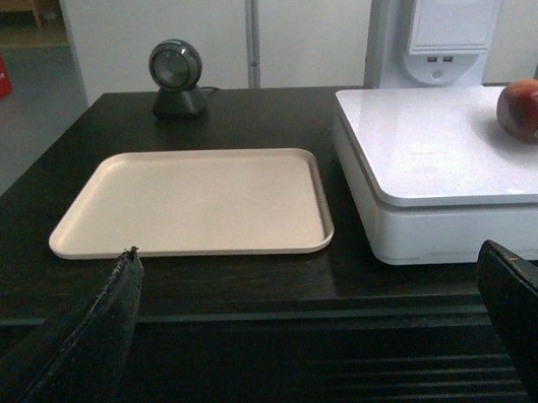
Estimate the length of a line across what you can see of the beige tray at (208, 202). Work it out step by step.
Real span ≈ 30.5 cm
Edge pixels: (70, 206), (325, 200)
Span in pixels = sqrt((325 - 70)^2 + (206 - 200)^2) = 255 px
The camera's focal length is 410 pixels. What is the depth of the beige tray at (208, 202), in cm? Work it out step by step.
Depth = focal length * real span / span in pixels = 410 * 30.5 / 255 = 49.0 cm
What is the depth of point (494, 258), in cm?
9.2
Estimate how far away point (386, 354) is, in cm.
39.4
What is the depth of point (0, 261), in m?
0.43
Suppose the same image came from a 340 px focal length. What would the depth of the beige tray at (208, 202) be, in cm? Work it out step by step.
Depth = focal length * real span / span in pixels = 340 * 30.5 / 255 = 40.7 cm
